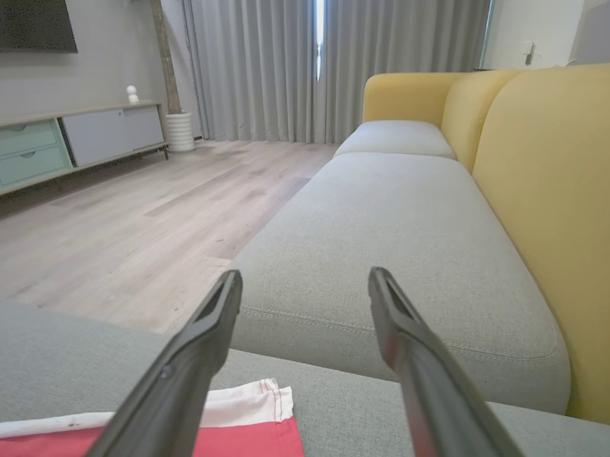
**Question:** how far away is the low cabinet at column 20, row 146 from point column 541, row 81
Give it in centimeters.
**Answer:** 237.6 cm.

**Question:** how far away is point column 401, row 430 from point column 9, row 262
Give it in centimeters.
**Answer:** 165.5 cm.

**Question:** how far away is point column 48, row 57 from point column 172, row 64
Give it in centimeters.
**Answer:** 108.9 cm.

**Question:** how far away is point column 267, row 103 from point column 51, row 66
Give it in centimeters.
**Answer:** 189.9 cm.

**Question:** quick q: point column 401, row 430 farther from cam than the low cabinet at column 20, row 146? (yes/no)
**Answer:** No.

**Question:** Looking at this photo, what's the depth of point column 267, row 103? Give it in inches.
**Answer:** 136.7 in.

